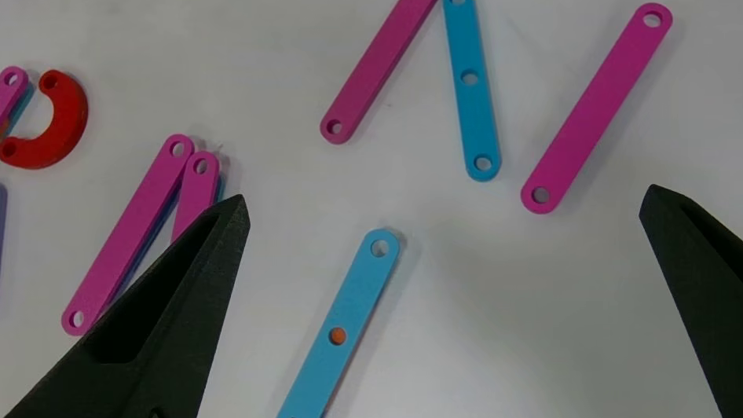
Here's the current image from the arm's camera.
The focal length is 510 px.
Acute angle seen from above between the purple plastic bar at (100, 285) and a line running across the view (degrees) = 61
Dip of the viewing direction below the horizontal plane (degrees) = 71
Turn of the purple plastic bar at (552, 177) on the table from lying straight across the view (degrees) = 55
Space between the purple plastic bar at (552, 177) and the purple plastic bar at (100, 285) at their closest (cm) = 19
